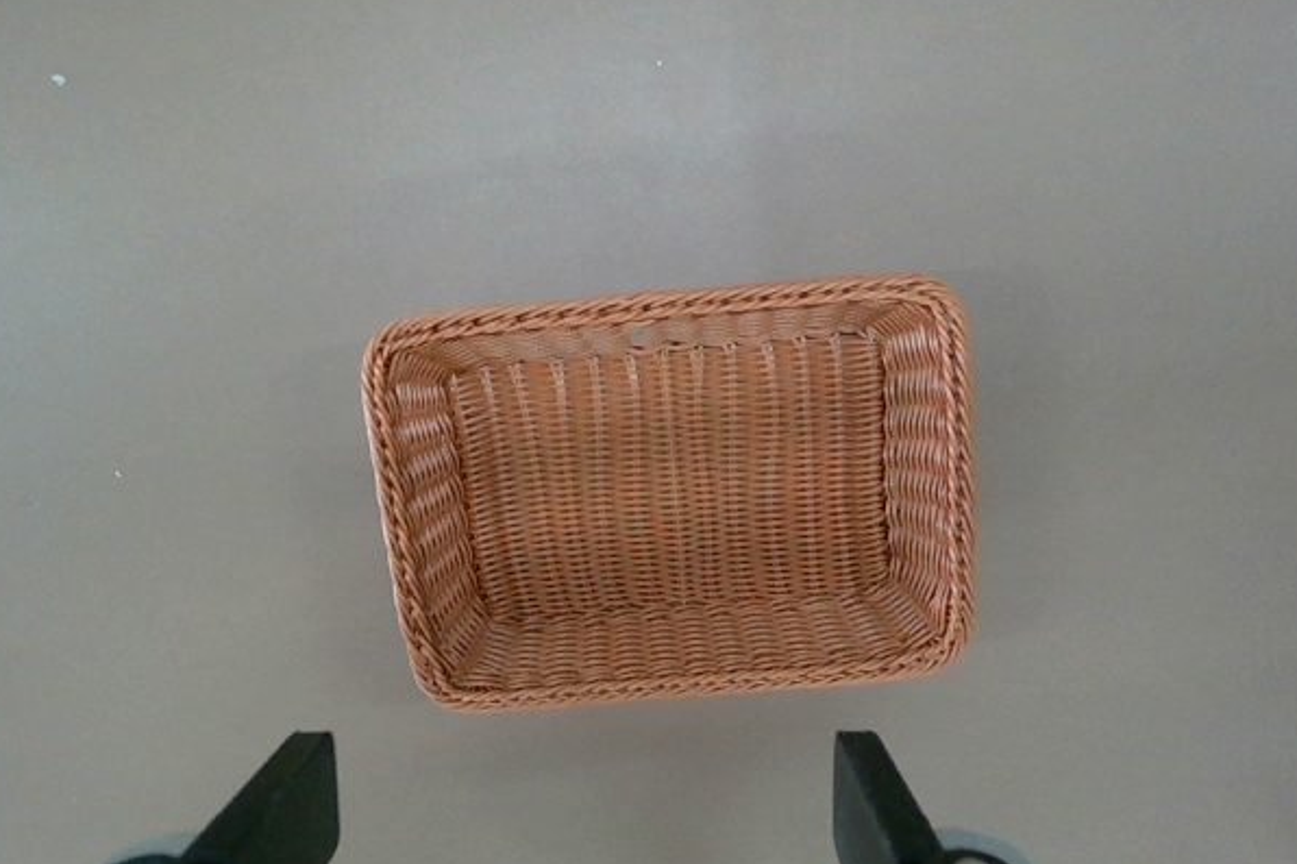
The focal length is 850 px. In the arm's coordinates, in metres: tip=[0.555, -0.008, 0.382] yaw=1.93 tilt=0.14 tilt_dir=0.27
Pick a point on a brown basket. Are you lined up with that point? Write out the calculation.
Brown basket: at (405, 556)
Where the gripper would land: (630, 392)
Offset right in the picture ≈ -0.134 m
Offset up in the picture ≈ -0.084 m
Picture right, in the arm's axes = (cos(yaw), sin(yaw)) = (cos(1.93), sin(1.93)) = (-0.352, 0.936)
Picture up, in the arm's axes = (-sin(yaw), cos(yaw)) = (-0.936, -0.352)
Move = offset right × picture right + offset up × picture up = -0.134 × (-0.352, 0.936) + (-0.084) × (-0.936, -0.352) = (0.126, -0.096) m
New position = tip + move = (0.555, -0.008) + (0.126, -0.096) = (0.681, -0.104) m
Length of the move = √(0.126² + (-0.096)²) = 0.158 m
Lined up (within 0.02 m)? 0.158 ≥ 0.02, so no
